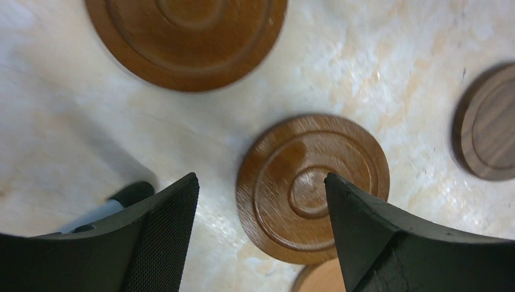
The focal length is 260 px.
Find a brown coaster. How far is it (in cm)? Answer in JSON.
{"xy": [315, 145], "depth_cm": 17.6}
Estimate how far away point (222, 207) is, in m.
0.183
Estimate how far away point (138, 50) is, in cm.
14.5
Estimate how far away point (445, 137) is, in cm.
19.6
